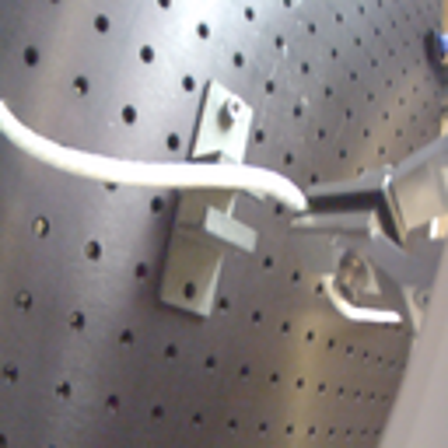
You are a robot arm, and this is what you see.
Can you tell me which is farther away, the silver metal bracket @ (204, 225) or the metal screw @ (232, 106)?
The metal screw.
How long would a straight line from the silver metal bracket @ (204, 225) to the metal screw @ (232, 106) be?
6.0 centimeters.
